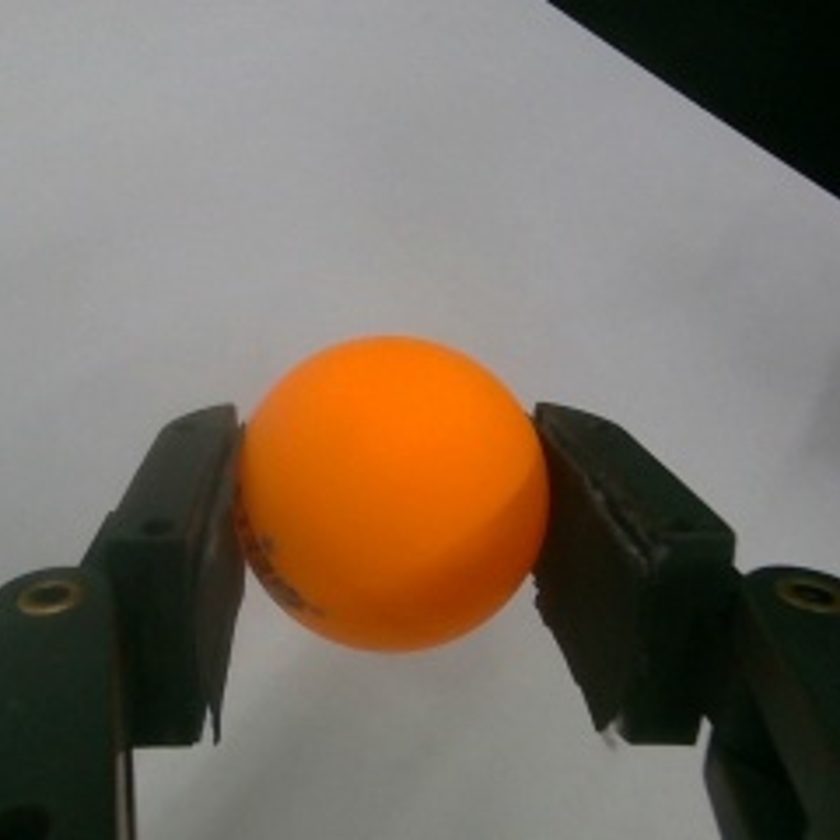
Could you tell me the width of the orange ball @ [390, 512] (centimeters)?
3.3
